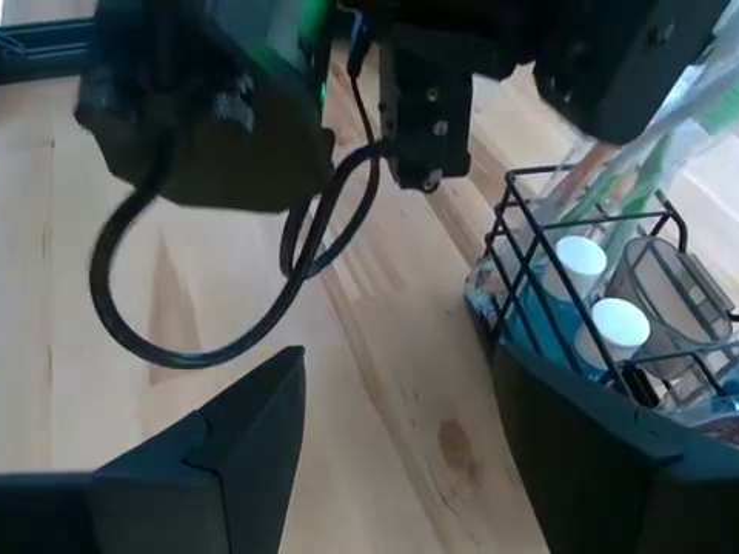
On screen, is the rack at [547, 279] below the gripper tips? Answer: No.
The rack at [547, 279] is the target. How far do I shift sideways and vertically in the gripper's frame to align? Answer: 74 millimetres right / 25 millimetres down.
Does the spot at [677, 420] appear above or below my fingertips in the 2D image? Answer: Below.
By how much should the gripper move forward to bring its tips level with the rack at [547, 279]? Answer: About 115 millimetres.
